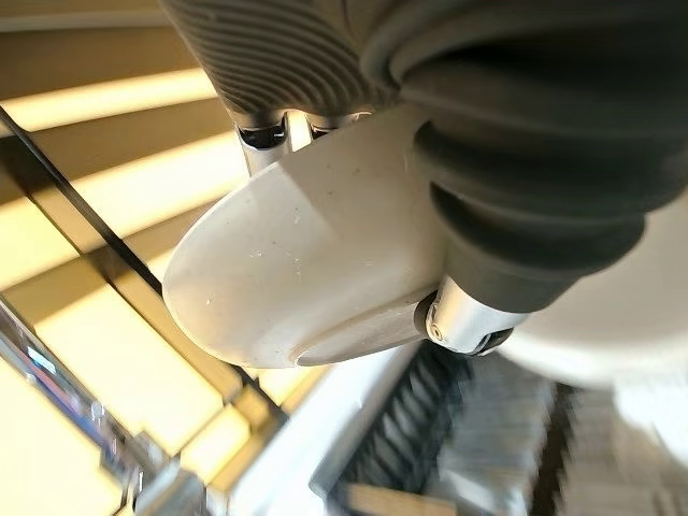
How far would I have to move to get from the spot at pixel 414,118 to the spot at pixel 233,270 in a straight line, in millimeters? Roughly 68 millimeters.
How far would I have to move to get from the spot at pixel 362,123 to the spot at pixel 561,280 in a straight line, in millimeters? Roughly 55 millimeters.
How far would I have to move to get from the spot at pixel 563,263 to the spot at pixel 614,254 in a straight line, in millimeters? Roughly 10 millimeters.
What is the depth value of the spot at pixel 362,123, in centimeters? Close to 7.7 centimeters.
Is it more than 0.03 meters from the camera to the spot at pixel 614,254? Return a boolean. True
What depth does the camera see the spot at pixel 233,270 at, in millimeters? 106 millimeters, roughly.
